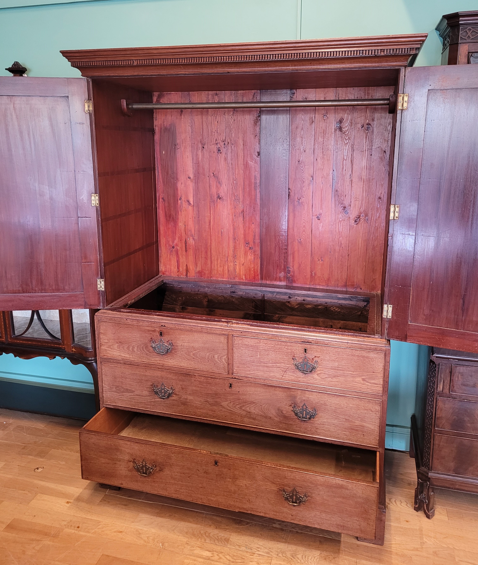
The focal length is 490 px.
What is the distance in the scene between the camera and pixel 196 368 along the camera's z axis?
6.53 feet

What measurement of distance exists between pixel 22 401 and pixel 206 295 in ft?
4.33

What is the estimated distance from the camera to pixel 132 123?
2.23 metres

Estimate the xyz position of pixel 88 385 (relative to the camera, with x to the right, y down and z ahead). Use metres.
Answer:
(-0.87, 0.59, 2.82)

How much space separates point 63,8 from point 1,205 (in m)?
1.13

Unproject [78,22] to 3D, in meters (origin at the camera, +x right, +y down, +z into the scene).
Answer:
(-0.79, -1.27, 2.40)

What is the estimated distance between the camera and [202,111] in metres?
2.33

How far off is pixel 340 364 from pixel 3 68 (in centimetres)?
226

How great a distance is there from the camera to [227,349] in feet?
6.35

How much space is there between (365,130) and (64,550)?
82.4 inches

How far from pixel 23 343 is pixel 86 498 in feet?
2.74

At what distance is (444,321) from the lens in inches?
66.8

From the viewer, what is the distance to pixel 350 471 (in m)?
1.89

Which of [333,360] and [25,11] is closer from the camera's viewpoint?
[333,360]

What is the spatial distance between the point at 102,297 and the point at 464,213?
1.43 meters

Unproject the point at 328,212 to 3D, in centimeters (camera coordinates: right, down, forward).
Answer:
(41, -33, 228)

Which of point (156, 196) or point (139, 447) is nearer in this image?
point (139, 447)

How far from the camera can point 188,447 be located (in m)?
1.95

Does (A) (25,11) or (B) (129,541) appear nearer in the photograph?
(B) (129,541)

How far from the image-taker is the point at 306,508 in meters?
1.80

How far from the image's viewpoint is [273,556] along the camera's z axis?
1824mm
